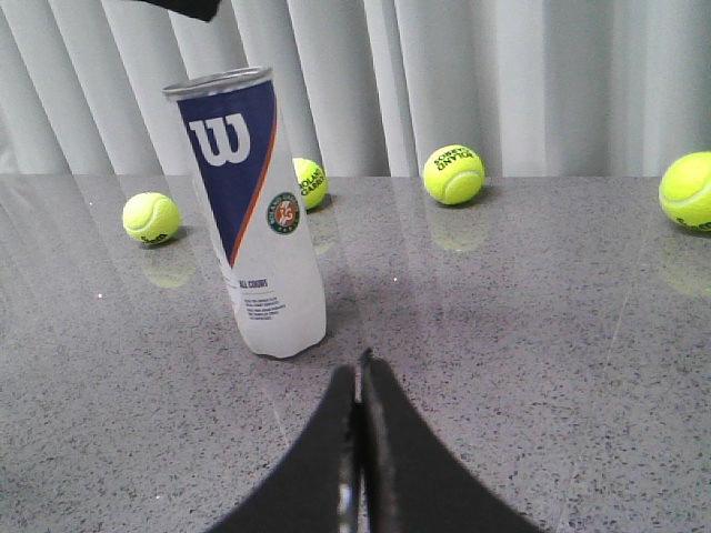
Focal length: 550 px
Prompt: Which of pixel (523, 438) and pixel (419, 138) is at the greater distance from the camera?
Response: pixel (419, 138)

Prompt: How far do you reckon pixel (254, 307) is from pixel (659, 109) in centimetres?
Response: 47.7 centimeters

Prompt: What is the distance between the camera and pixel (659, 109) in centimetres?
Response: 58.2 centimeters

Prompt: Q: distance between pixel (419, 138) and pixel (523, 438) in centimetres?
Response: 47.9 centimeters

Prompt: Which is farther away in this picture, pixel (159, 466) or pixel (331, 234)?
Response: pixel (331, 234)

